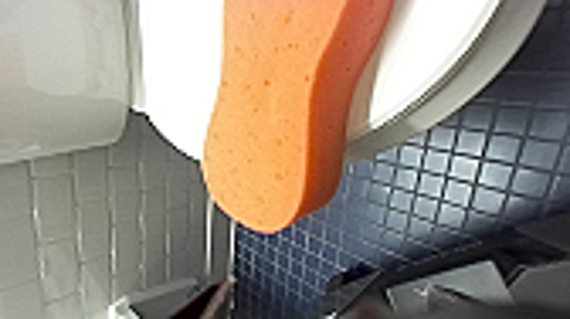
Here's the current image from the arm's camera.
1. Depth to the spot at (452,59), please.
19.1 cm.
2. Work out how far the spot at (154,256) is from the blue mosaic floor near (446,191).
82.3 cm.
